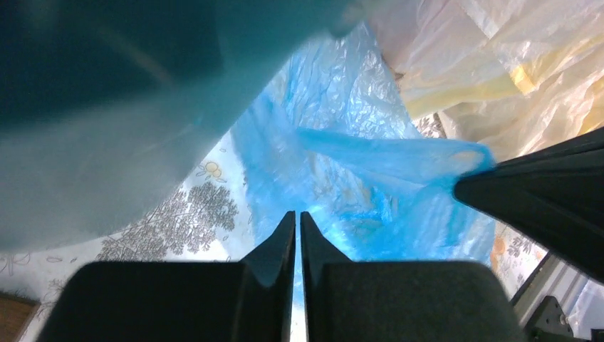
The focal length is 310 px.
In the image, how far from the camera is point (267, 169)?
31.4 cm

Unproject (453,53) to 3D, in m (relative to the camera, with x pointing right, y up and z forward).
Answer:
(0.154, 0.125, 0.312)

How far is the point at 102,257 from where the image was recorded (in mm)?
231

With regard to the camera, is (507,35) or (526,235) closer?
(526,235)

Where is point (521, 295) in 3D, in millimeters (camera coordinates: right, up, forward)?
(328, -182, 456)

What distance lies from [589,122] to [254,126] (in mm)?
401

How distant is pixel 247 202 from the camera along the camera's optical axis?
0.295m

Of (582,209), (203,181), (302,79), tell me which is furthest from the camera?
(302,79)

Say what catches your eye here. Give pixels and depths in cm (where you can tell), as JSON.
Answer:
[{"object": "blue bag", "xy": [342, 178], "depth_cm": 34.8}, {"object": "bin wall", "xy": [107, 107]}]

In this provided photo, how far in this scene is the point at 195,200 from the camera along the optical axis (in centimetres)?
27.4

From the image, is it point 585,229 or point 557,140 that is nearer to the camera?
point 585,229

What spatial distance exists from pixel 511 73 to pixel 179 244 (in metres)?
0.339

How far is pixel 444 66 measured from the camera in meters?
0.329

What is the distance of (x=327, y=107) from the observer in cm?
36.5

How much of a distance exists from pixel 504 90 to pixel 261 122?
0.805 feet

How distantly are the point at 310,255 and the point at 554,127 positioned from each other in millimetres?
431

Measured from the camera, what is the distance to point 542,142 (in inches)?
15.18

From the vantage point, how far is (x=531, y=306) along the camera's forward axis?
459mm
